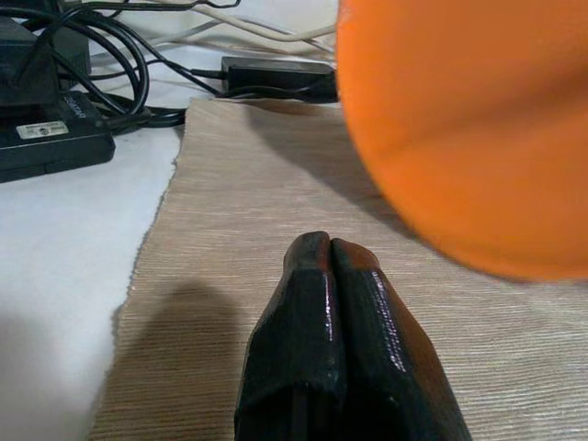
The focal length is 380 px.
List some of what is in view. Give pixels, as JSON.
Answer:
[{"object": "plate", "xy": [469, 128]}]

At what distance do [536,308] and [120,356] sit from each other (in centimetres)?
18.3

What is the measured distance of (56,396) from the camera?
122mm

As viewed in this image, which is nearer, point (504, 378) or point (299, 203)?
point (504, 378)

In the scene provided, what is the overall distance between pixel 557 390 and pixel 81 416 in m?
0.17

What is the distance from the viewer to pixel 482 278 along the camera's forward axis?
19.0 centimetres

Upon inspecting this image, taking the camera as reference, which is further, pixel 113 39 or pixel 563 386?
pixel 113 39

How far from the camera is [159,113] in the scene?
320mm

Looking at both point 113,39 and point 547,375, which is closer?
point 547,375

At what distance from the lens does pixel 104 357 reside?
0.439ft

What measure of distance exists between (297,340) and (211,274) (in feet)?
0.39

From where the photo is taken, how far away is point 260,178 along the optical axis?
25.5cm

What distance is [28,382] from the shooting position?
125mm

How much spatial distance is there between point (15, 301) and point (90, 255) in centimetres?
3.5

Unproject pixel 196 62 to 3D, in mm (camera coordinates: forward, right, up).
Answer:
(430, -115, 186)

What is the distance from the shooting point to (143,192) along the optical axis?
23.3 cm

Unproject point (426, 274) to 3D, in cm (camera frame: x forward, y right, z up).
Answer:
(18.8, 6.6, -2.6)

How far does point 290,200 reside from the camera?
234mm
